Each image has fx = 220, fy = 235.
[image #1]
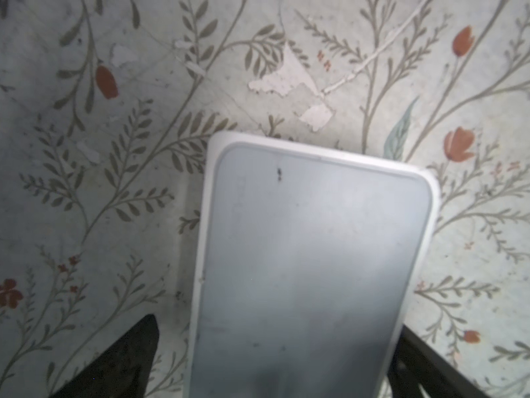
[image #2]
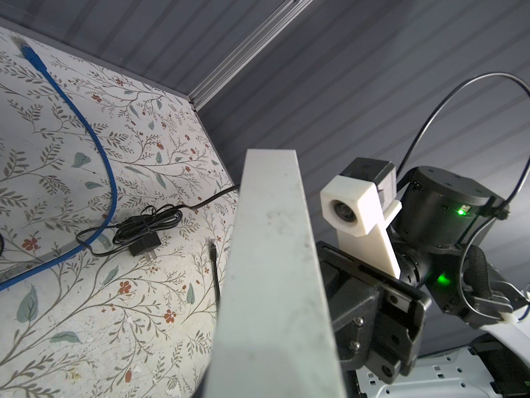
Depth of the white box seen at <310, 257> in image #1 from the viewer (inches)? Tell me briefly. Close to 2.8 inches.
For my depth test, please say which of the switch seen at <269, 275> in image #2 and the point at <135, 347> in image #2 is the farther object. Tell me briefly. The point at <135, 347> in image #2, by depth.
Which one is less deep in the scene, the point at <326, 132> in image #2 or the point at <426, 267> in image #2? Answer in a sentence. The point at <426, 267> in image #2 is the nearer one.
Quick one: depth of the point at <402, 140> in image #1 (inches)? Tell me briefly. Estimated at 3.2 inches.
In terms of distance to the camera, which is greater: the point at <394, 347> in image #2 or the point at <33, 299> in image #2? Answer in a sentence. The point at <33, 299> in image #2 sits farther back.
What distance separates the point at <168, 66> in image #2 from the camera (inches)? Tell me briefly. Looks like 23.7 inches.
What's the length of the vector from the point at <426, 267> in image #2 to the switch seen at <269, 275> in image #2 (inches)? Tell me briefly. About 9.8 inches.
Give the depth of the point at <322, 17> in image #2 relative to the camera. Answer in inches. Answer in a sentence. The camera is 24.1 inches from the point at <322, 17> in image #2.
